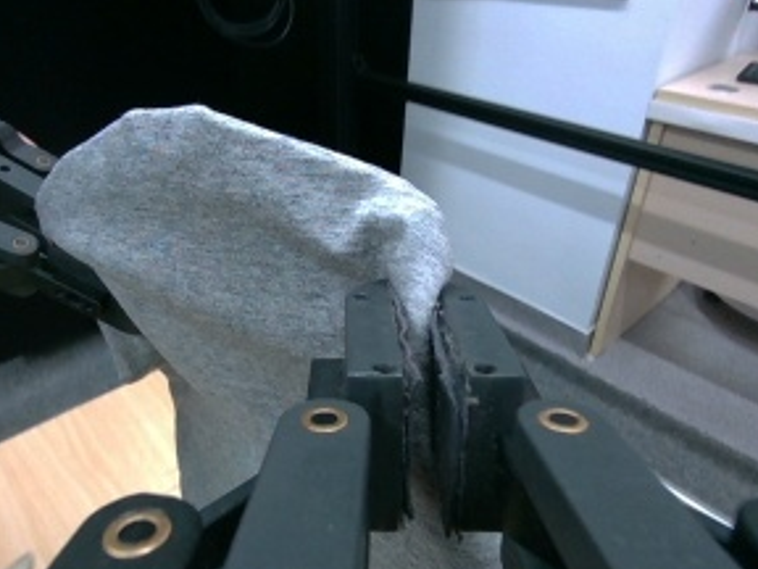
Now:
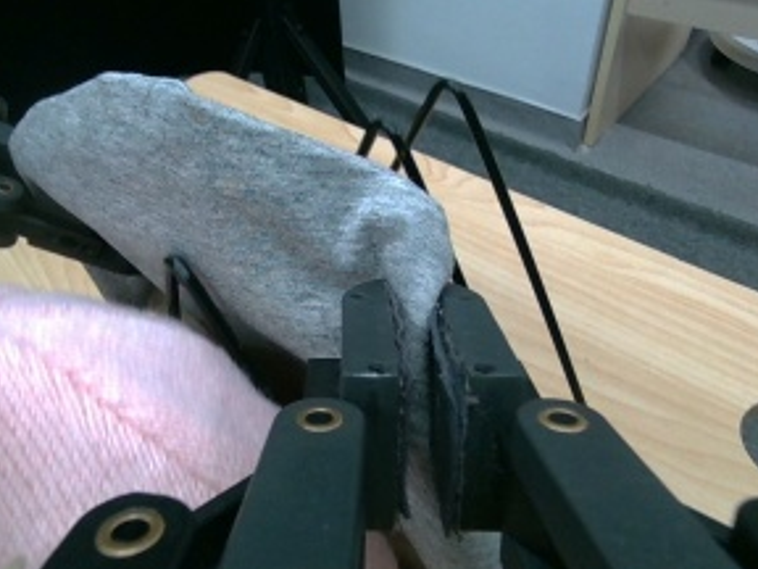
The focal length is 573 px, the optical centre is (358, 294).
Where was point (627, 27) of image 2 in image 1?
[629, 265]
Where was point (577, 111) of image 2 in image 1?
[585, 326]
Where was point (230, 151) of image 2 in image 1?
moved
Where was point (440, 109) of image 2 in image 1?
hidden
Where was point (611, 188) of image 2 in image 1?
[612, 397]
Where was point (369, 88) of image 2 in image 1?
hidden
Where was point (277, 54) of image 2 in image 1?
hidden
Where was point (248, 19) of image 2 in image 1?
hidden
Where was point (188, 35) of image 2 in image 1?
hidden
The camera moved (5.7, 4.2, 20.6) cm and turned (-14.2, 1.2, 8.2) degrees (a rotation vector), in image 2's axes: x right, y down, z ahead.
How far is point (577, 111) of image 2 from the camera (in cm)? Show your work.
Same point in image 1: (585, 326)
Lens distortion: small
Corrected for the turn = (585, 326) rotated by (14.2, -1.2, -8.2) degrees = (568, 151)
Parallax in y = 151 − 111 = 40 px
Pixels from centre = 151 − 294 = -143 px
Depth = (focal length × move down − pixels from centre × move ahead) ÷ parallax = (573 × 4.2 − (-143) × 20.6) ÷ 40 = (2406.6 − (-2945.8)) ÷ 40 = 5352.4 ÷ 40 = 133.8 cm
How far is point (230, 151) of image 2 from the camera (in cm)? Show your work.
Same point in image 1: it moved, so can't triangulate
Estimated depth ≈ 10.1 cm
